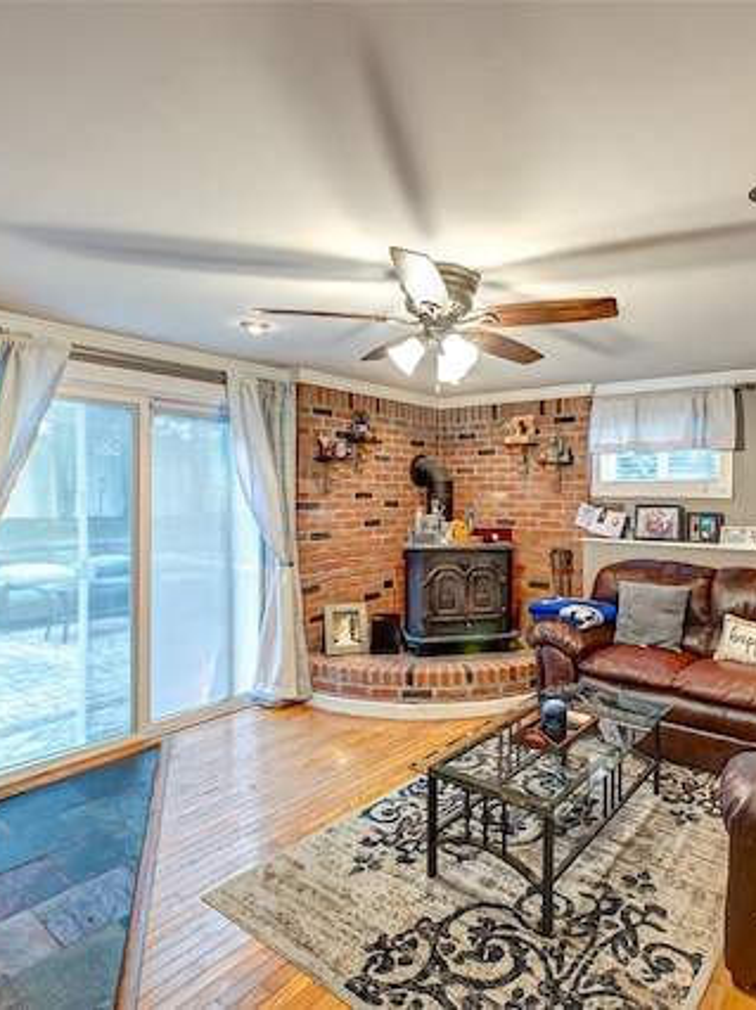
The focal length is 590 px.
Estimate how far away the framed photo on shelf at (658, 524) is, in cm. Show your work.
Edge pixels: (633, 522), (684, 522)
Physical span ≈ 37.7 cm
Span in the image = 684 − 633 = 51 px
Distance from the camera = focal length × physical span / span in the image = 590 × 37.7 / 51 = 436.1 cm
